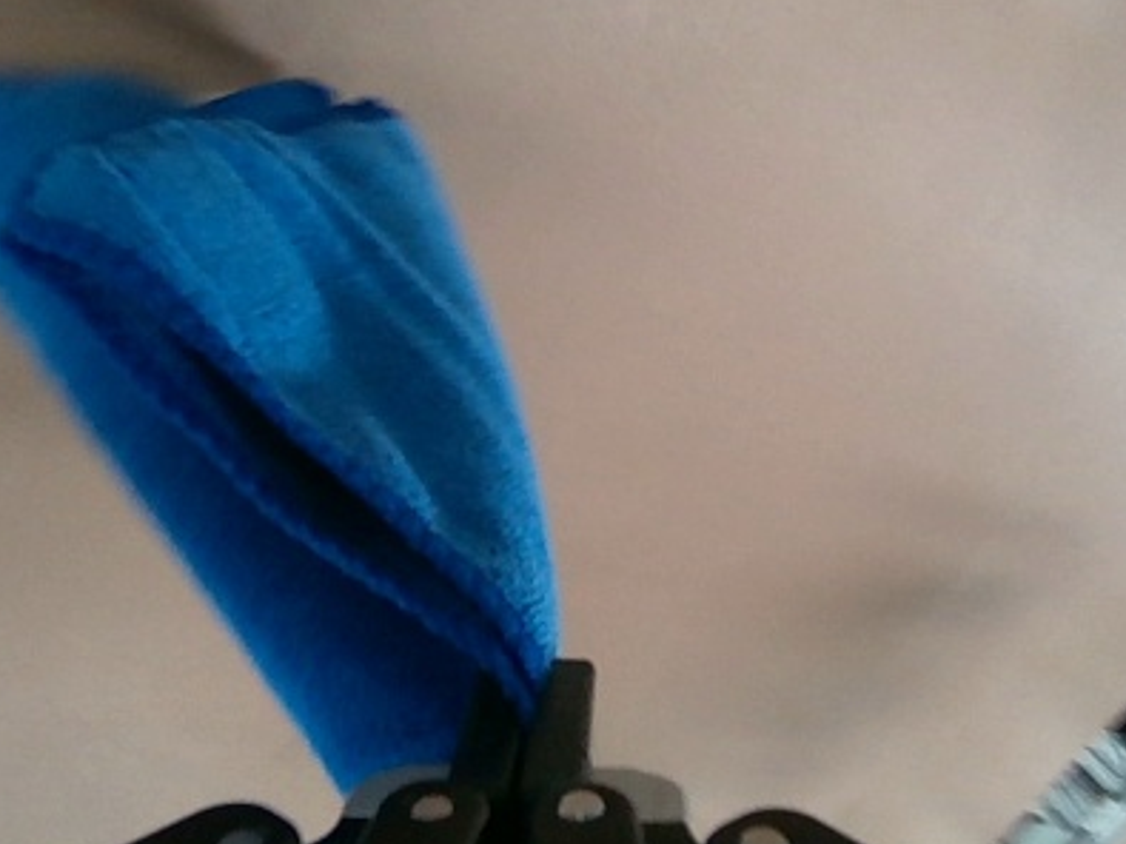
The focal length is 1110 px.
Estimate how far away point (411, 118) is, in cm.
44.1
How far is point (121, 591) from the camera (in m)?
0.502
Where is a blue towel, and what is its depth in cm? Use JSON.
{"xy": [235, 278], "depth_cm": 16.8}
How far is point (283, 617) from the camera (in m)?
0.161
